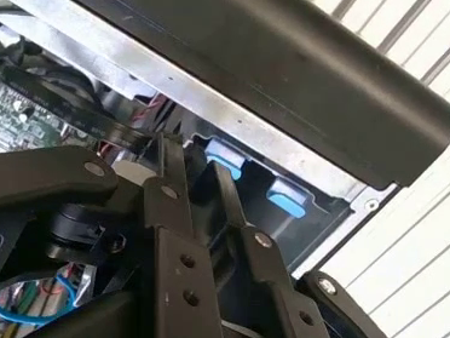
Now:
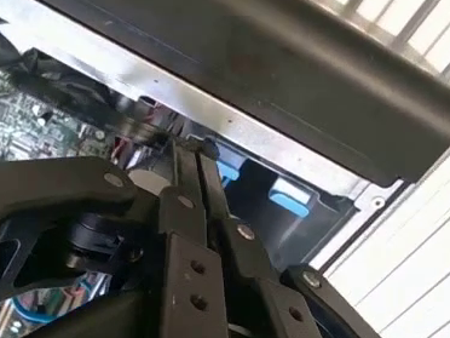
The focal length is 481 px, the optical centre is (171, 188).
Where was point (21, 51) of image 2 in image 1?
[5, 45]
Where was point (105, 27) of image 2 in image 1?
[125, 22]
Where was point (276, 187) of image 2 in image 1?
[275, 187]
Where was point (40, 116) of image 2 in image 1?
[21, 112]
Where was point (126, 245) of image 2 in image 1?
moved
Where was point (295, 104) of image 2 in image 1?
[304, 108]
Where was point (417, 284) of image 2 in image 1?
[380, 289]
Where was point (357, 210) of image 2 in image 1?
[352, 211]
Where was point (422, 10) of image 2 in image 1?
[399, 28]
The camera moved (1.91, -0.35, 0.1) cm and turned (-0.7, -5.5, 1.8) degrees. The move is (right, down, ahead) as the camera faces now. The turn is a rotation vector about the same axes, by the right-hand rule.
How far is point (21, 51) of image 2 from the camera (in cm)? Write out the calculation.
Match in image 1: (5, 45)
Lens distortion: small
Corrected for the turn = (5, 45) rotated by (0.7, 5.5, -1.8) degrees = (50, 47)
Disparity in x = 50 - 21 = 29 px
Pixels from centre = 50 - 171 = -121 px
Depth = (focal length * move right - pixels from centre * move ahead) / disparity = (481 * 1.91 - (-121) * 0.1) / 29 = (918.71 - (-12.1)) / 29 = 930.81 / 29 = 32.1 cm
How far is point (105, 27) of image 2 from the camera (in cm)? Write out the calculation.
Match in image 1: (125, 22)
Lens distortion: small
Corrected for the turn = (125, 22) rotated by (0.7, 5.5, -1.8) degrees = (166, 17)
Disparity in x = 166 - 105 = 61 px
Pixels from centre = 166 - 171 = -5 px
Depth = (focal length * move right - pixels from centre * move ahead) / disparity = (481 * 1.91 - (-5) * 0.1) / 61 = (918.71 - (-0.5)) / 61 = 919.21 / 61 = 15.1 cm
